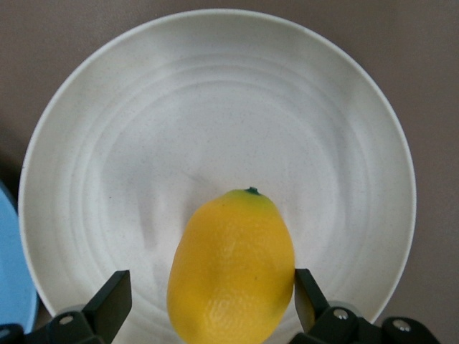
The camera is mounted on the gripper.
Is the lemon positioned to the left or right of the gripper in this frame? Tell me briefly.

Right.

